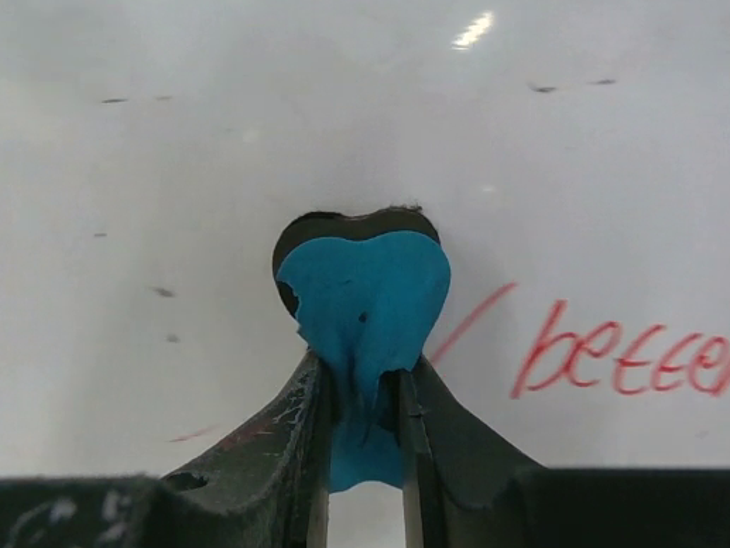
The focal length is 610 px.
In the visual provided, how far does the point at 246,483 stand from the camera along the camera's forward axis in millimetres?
73

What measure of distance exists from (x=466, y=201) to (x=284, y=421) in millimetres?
68

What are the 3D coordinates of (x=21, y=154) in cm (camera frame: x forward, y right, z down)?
(12.8, -7.1, -2.5)

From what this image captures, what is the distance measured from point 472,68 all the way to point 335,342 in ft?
0.204

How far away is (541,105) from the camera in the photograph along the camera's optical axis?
128 millimetres

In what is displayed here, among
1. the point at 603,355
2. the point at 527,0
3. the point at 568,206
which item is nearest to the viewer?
the point at 527,0

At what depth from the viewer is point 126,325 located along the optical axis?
0.147 metres

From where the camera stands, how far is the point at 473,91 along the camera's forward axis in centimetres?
12.6

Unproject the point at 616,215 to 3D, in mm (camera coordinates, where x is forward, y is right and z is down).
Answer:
(142, 59, -14)

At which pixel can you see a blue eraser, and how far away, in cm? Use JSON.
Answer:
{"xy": [363, 291], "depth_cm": 12.1}

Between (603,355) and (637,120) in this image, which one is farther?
(603,355)

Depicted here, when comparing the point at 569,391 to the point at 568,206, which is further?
the point at 569,391

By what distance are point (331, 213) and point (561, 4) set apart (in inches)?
2.48

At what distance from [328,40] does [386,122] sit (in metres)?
0.020

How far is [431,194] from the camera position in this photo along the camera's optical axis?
0.450ft

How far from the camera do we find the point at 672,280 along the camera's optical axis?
0.492ft

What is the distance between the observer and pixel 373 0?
0.116m

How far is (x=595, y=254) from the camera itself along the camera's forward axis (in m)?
0.146
